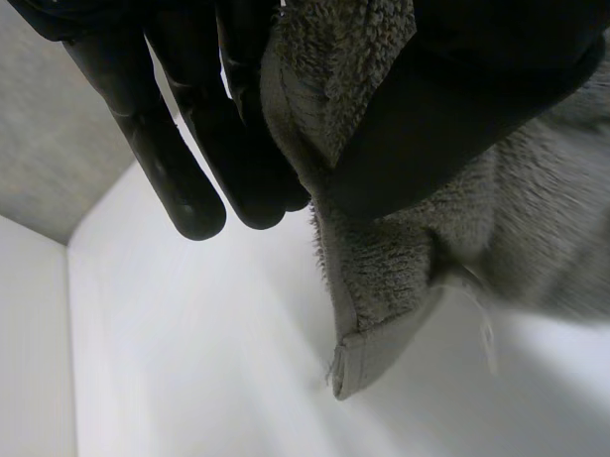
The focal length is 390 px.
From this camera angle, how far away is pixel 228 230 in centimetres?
41.6

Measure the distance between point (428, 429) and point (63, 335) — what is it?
1.600 feet

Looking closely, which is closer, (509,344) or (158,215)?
(509,344)

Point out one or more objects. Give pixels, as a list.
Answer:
- towel (383, 261)

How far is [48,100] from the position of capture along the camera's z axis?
1.945 feet

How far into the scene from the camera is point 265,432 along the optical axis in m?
0.267

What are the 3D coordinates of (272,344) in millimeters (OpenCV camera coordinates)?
(-26, 91, 303)

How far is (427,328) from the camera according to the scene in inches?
9.42

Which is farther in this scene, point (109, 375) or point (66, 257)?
point (66, 257)

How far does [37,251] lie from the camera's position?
2.033ft

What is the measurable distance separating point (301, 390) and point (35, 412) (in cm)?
30.8

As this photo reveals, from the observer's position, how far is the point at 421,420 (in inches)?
8.49

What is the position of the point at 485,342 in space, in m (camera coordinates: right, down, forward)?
(0.102, 0.064, 0.217)

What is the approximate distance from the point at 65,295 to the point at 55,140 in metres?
0.251

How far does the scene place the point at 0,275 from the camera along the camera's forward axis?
51.9cm

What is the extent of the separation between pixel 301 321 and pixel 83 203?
0.566 meters

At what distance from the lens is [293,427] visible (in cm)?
25.7

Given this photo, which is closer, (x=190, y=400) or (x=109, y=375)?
(x=190, y=400)
